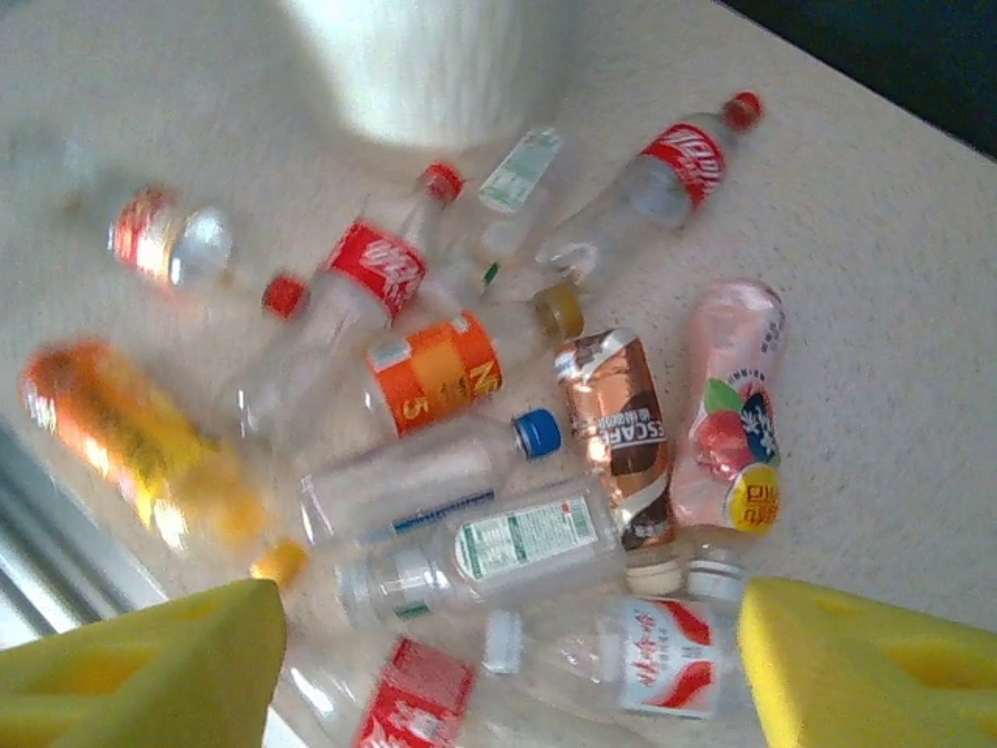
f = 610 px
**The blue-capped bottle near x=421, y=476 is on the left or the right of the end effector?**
left

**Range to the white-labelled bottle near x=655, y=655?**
31.5 cm

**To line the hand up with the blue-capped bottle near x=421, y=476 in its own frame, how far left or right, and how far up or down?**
4.9 cm left and 13.6 cm down

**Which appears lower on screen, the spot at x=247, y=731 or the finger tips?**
the spot at x=247, y=731

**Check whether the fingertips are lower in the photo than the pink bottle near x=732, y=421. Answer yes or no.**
yes

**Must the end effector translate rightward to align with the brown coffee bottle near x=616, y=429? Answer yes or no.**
yes

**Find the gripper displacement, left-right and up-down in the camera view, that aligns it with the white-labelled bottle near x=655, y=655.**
7.8 cm right and 19.5 cm down

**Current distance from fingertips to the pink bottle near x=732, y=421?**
30.5 cm

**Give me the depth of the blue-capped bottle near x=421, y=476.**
35.7 cm

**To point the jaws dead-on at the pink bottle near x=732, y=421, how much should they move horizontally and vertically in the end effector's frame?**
13.6 cm right and 11.1 cm down

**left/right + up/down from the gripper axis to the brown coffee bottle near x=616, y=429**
6.7 cm right and 11.7 cm down

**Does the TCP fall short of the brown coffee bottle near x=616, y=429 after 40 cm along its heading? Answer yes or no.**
no

